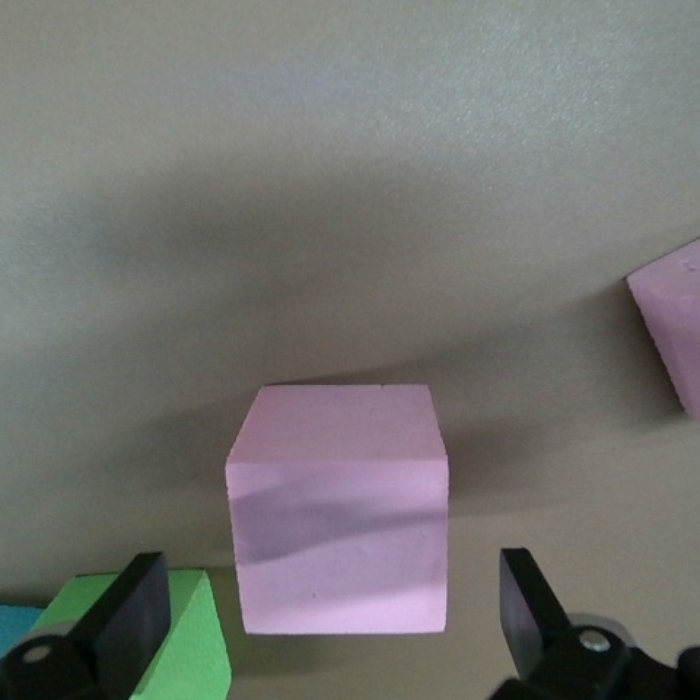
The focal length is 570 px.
The pink block at [339, 503] lies at roughly 159mm from the camera.
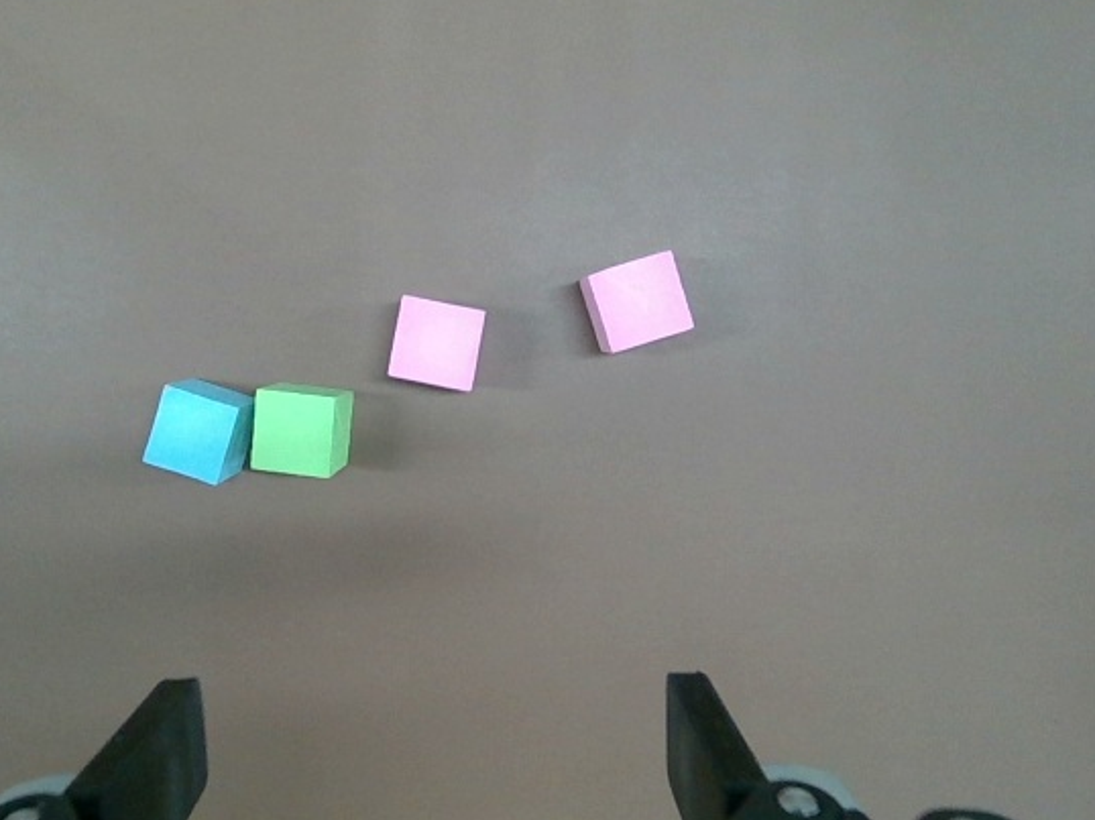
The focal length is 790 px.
The brown table at [813, 92] lies at roughly 605mm from the camera.
